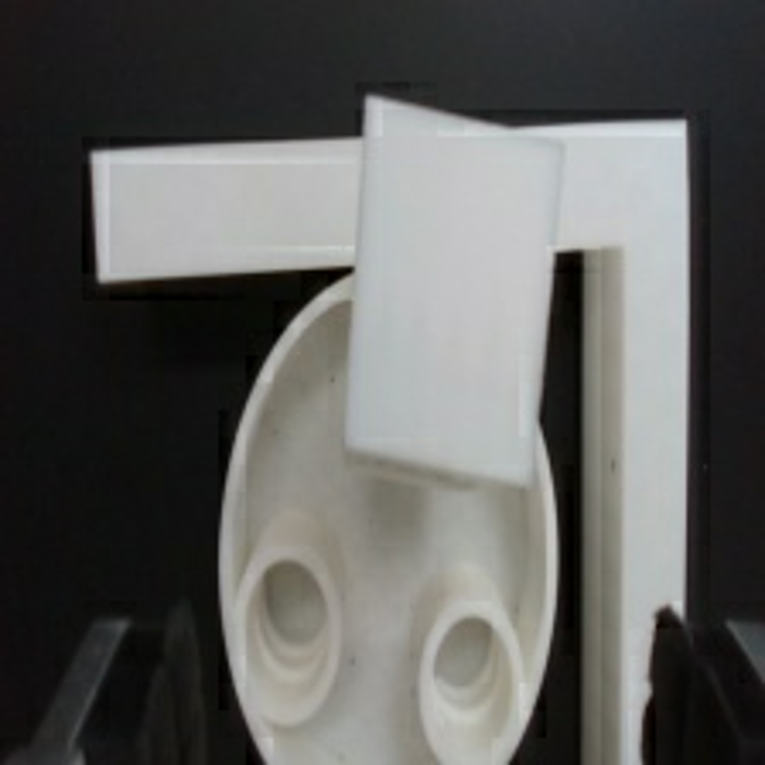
Estimate the camera's range to the leg @ (452, 291). Tell me briefly. It's 9.6 centimeters away.
Could a parallel gripper set to 8 centimeters close around the leg @ (452, 291)? (yes/no) Yes.
Give me the range from the camera to the seat @ (616, 206). Tell me briefly. Looks like 15.7 centimeters.
